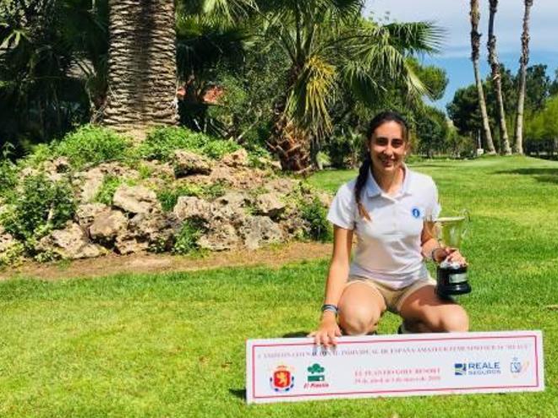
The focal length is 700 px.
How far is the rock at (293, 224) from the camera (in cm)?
815.6
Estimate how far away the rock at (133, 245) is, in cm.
732.0
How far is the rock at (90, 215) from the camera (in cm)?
737.5
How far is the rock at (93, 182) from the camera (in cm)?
779.7
